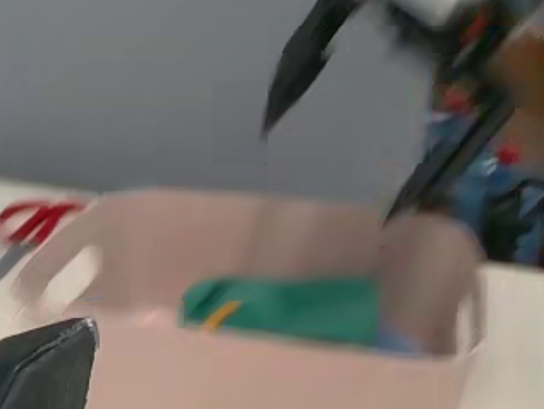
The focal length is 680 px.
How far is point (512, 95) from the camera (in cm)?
30.0
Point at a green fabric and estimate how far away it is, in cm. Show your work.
Pixel: (333, 311)
Edges: (184, 312), (378, 312)
Size in the image = 378 - 184 = 194 px
True size ≈ 12.0 cm
Distance = focal length * true size / size in the image = 680 * 12.0 / 194 = 42.1 cm
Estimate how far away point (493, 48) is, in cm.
28.4
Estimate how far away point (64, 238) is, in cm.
40.4
